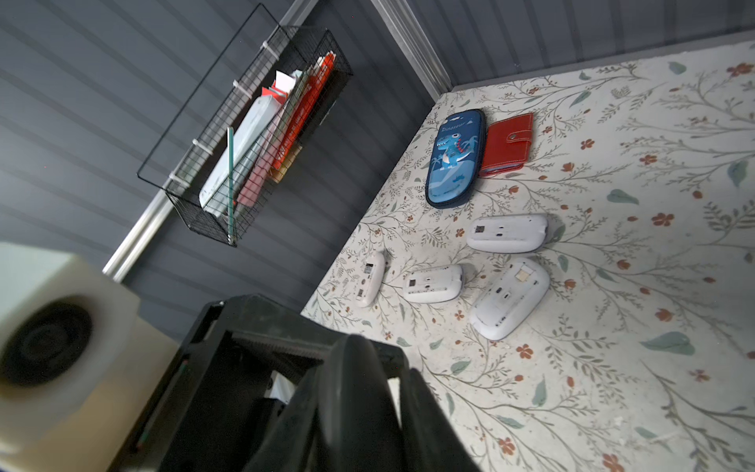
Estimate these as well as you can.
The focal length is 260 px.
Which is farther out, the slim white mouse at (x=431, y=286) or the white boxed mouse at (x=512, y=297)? The slim white mouse
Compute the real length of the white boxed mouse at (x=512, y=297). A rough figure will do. About 4 inches
